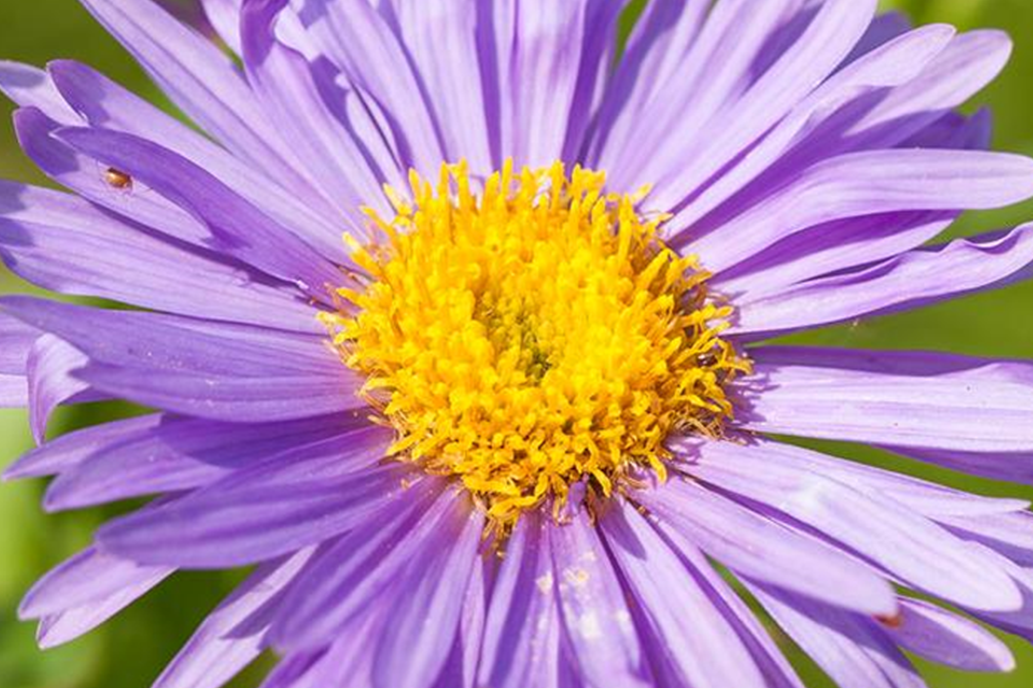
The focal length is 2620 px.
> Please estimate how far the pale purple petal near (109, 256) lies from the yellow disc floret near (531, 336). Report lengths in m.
Somewhere around 0.018 meters.
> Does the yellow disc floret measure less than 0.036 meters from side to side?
Yes.
